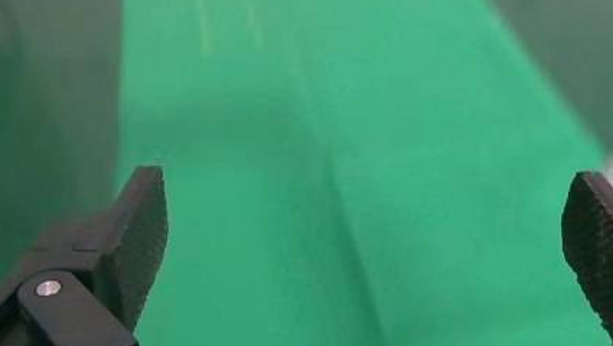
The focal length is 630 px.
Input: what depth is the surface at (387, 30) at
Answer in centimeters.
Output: 98.9 centimeters
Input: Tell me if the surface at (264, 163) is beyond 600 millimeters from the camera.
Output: yes
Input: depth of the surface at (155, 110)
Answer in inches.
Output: 36.6 inches
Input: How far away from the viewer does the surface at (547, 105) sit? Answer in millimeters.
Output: 839 millimeters
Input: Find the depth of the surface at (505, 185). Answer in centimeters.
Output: 75.6 centimeters
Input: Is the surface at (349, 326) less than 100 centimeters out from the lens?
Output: yes
